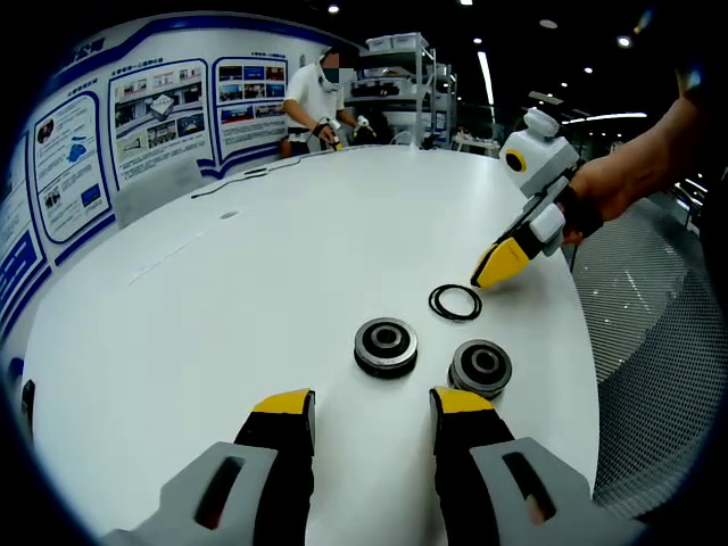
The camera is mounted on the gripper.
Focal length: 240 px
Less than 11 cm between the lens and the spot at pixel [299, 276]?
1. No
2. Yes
1
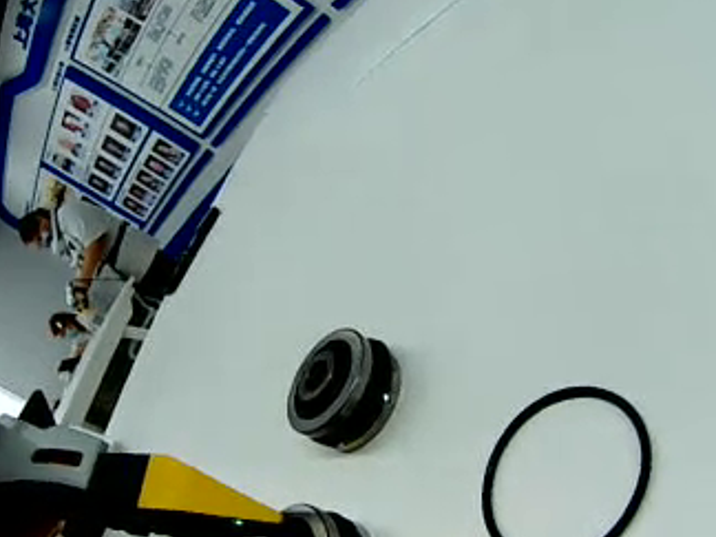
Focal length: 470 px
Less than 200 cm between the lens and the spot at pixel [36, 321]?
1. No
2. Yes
1
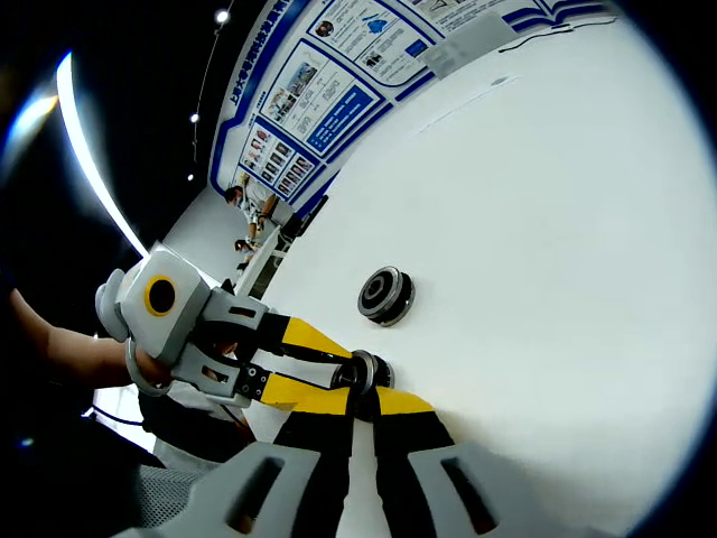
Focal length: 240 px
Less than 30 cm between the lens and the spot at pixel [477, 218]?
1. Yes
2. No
1
